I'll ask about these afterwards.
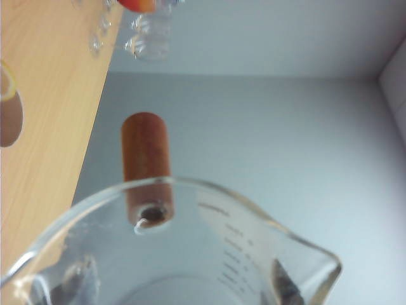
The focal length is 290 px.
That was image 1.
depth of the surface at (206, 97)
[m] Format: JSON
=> {"value_m": 2.26}
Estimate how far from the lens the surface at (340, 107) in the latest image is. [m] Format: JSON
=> {"value_m": 2.18}
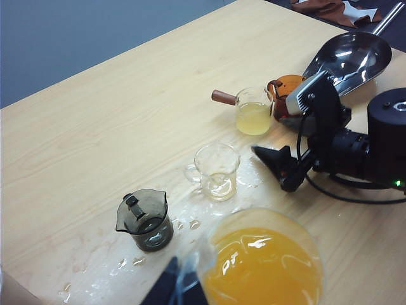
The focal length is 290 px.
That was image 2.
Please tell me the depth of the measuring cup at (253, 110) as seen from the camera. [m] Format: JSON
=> {"value_m": 0.46}
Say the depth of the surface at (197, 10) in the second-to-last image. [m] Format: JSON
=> {"value_m": 1.96}
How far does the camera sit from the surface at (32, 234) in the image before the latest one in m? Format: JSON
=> {"value_m": 0.52}
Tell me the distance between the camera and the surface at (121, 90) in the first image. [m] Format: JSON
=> {"value_m": 2.30}
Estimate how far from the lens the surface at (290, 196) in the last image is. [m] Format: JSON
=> {"value_m": 0.40}
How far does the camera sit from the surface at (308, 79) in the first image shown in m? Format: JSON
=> {"value_m": 2.37}
